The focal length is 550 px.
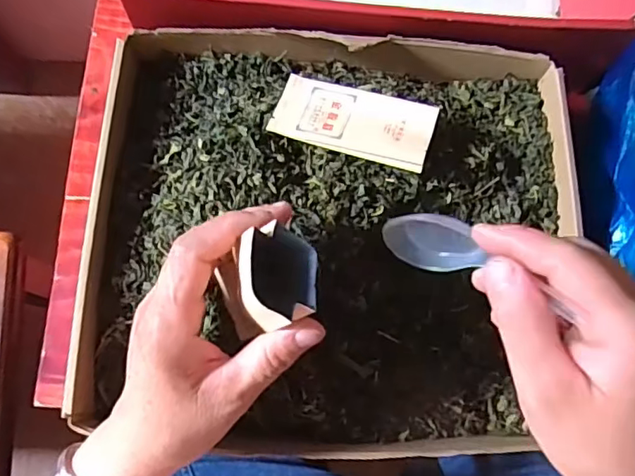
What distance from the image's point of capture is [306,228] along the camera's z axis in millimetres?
357

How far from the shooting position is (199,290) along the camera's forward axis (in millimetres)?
268

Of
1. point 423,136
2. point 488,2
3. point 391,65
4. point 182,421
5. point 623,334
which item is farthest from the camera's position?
point 488,2

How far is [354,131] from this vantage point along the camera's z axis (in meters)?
0.379

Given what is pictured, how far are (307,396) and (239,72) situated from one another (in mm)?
246

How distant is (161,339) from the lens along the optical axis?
10.27 inches

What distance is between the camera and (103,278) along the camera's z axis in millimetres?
370

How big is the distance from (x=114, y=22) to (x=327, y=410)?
386 millimetres

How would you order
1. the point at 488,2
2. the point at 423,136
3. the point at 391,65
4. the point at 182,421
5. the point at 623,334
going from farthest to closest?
1. the point at 488,2
2. the point at 391,65
3. the point at 423,136
4. the point at 182,421
5. the point at 623,334

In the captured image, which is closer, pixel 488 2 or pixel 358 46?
pixel 358 46

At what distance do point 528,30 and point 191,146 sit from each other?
0.260 m

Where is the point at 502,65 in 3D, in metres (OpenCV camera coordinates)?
(0.144, -0.135, 0.430)

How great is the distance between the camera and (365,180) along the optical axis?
373mm

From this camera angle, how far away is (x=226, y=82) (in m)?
0.422

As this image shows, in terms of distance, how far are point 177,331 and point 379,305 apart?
0.619ft

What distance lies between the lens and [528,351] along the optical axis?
0.770 feet

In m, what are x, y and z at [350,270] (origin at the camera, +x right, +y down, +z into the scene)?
(0.024, 0.023, 0.400)

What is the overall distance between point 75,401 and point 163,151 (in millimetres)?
175

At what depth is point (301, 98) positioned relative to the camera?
1.294ft

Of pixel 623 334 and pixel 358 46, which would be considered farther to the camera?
pixel 358 46

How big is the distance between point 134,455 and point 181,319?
0.076 metres

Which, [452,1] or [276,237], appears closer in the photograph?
[276,237]

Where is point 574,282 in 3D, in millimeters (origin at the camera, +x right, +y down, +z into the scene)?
(107, 19, 230)
